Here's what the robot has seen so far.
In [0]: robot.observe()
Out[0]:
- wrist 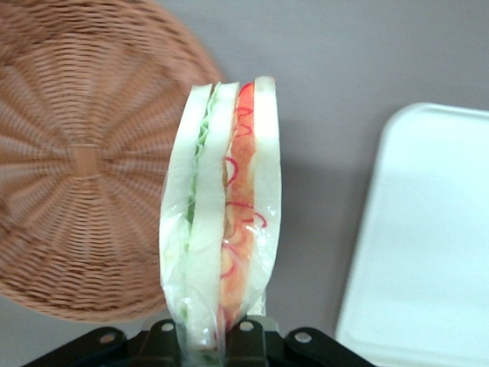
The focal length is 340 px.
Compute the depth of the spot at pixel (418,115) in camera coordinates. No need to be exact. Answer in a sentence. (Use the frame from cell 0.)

The spot at pixel (418,115) sits about 0.30 m away.

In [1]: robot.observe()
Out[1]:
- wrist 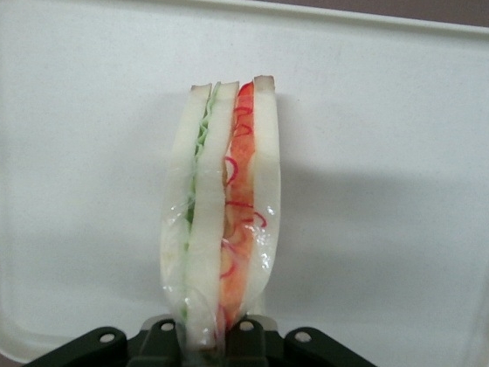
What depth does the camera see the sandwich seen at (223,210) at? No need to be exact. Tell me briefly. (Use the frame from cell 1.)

0.15 m, roughly.

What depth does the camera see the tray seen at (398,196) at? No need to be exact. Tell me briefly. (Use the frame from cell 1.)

0.23 m or so.

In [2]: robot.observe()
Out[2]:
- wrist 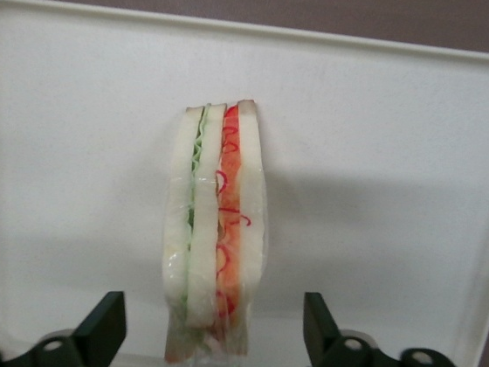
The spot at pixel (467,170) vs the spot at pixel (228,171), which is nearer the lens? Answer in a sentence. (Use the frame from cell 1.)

That would be the spot at pixel (228,171).

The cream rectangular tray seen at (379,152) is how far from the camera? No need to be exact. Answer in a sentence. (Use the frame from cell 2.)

That's 0.23 m.

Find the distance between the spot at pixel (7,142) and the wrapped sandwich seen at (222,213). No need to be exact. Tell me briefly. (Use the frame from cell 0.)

Approximately 0.29 m.

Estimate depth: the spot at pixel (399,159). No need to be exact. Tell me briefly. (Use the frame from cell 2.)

0.23 m, roughly.

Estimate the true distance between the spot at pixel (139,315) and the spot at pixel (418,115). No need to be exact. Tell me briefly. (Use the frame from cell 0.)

Just about 0.31 m.

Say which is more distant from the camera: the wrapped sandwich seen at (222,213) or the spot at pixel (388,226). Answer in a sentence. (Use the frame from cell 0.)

The more distant is the spot at pixel (388,226).

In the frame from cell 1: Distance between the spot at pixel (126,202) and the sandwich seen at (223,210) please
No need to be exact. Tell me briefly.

Roughly 0.11 m in a straight line.

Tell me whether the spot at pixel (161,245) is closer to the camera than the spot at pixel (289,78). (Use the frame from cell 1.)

yes

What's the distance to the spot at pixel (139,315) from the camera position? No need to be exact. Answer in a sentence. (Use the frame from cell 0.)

The spot at pixel (139,315) sits about 0.31 m away.

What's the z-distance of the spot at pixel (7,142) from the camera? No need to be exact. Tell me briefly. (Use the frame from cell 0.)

Roughly 0.32 m from the viewpoint.

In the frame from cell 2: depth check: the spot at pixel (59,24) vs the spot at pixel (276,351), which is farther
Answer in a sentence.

I'd go with the spot at pixel (276,351).

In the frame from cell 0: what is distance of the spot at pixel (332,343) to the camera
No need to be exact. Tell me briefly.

0.10 m.

